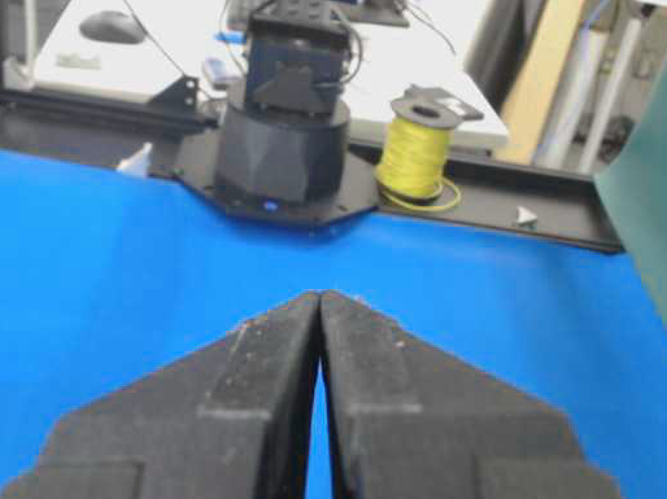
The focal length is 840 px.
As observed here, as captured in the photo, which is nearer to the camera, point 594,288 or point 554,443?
point 554,443

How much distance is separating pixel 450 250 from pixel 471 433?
0.673 meters

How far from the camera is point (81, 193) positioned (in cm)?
76.9

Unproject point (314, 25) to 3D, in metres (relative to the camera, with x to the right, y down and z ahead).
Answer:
(-0.016, -0.185, 0.702)

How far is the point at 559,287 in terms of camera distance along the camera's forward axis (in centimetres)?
72.3

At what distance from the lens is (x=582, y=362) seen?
63.2 centimetres

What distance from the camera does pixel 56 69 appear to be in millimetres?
1110

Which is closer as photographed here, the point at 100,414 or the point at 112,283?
the point at 100,414

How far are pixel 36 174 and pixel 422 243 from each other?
36.8 cm

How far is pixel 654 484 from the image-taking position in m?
0.528

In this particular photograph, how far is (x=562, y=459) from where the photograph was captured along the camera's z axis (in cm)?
8.2

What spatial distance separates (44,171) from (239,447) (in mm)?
771

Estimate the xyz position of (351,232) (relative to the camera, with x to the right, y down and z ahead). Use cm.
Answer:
(1.6, -1.5, 76.3)

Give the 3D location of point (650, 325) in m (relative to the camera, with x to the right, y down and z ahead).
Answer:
(0.256, 0.062, 0.682)

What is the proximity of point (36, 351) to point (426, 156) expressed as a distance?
429 millimetres

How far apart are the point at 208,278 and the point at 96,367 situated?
13.8 centimetres

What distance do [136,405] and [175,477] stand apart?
1.9 cm

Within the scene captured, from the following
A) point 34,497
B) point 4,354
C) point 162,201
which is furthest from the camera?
point 162,201

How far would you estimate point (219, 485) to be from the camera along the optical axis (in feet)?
0.265

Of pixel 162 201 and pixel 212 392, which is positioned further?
pixel 162 201

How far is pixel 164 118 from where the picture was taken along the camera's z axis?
3.128 feet

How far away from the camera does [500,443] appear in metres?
0.086

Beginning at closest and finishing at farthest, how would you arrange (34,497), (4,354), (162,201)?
(34,497), (4,354), (162,201)
